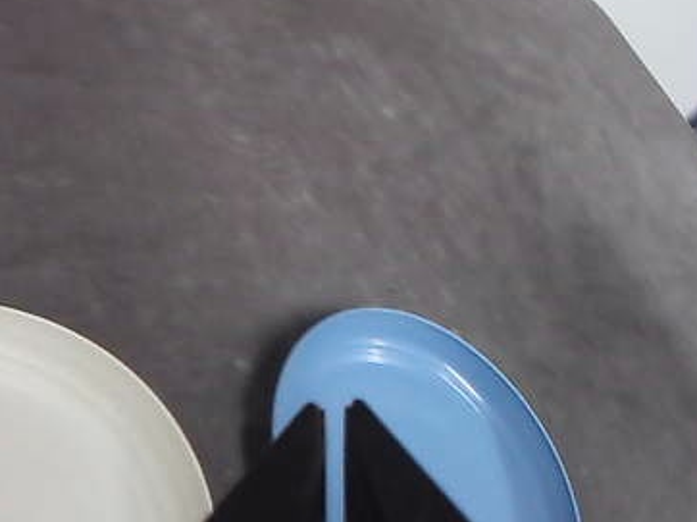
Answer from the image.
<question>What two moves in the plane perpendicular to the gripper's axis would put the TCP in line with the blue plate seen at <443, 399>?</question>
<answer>right 2.5 inches and down 8.6 inches</answer>
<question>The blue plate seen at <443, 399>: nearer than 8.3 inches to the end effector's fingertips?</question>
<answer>no</answer>
